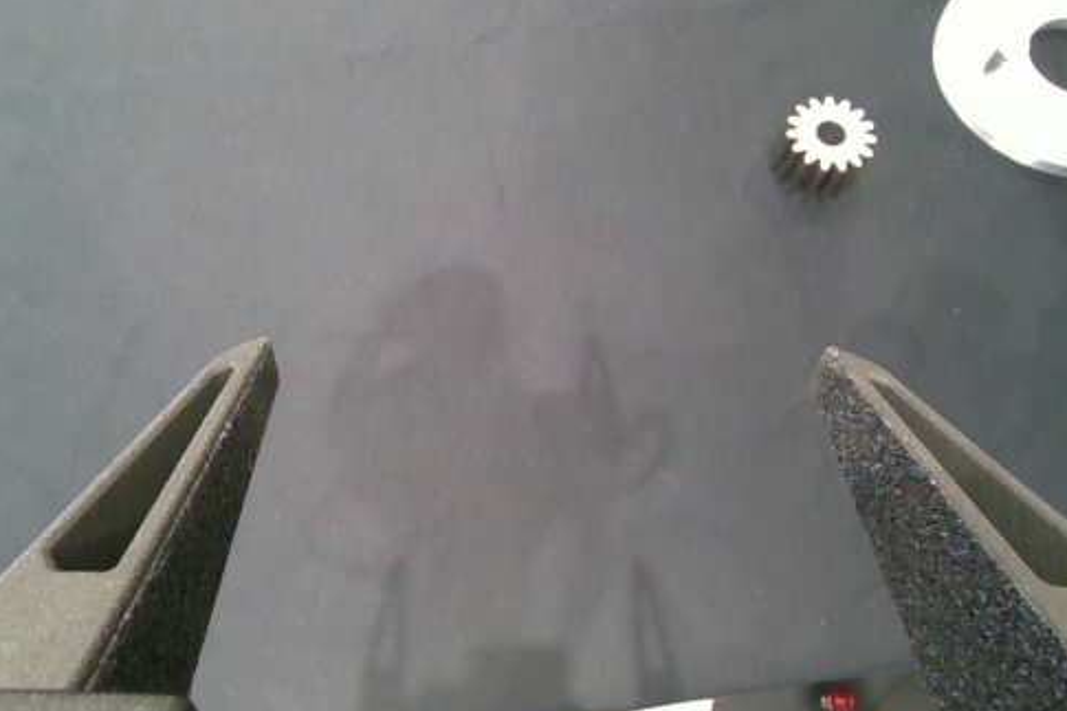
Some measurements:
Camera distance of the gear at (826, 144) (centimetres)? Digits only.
35.0

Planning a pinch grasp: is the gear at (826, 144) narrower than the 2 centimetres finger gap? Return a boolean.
false

